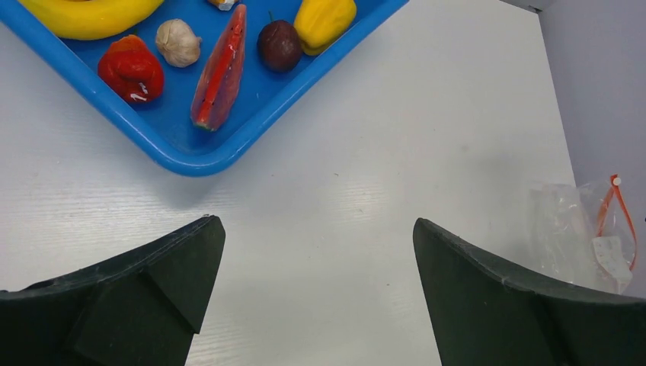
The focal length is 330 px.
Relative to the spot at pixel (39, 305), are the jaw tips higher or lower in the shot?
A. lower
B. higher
B. higher
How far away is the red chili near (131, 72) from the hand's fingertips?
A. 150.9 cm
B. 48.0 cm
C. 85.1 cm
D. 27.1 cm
D. 27.1 cm
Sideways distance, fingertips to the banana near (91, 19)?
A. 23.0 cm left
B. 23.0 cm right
A. 23.0 cm left
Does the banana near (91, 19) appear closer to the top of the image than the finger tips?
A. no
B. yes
B. yes
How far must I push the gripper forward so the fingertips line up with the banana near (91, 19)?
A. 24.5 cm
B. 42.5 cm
A. 24.5 cm
